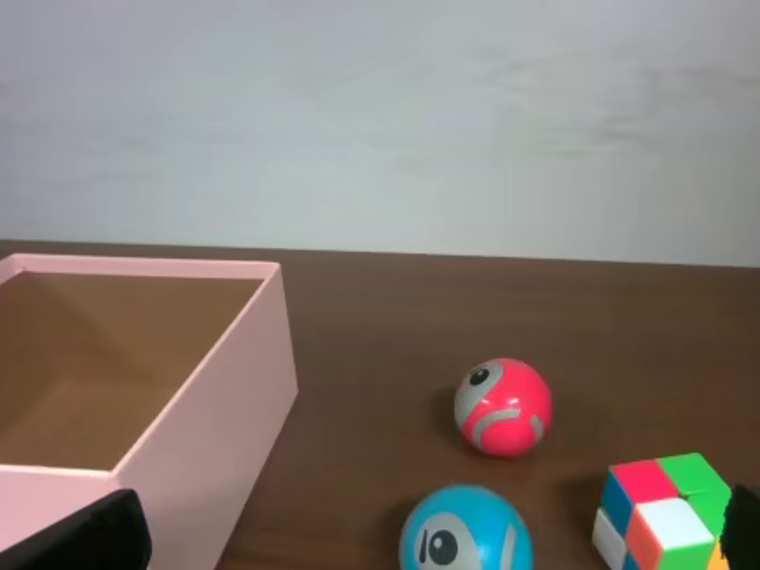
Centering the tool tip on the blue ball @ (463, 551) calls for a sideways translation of 0.7 inches right.
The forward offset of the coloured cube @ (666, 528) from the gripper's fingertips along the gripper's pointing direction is 4.4 inches.
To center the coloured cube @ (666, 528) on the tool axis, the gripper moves 4.2 inches right and 4.5 inches down.
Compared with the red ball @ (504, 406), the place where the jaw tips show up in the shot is lower.
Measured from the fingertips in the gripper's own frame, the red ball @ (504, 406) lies 1.8 inches right, 4.5 inches down and 8.0 inches forward.
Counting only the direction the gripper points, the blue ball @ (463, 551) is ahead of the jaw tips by 3.9 inches.
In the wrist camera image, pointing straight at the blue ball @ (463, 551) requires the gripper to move down.
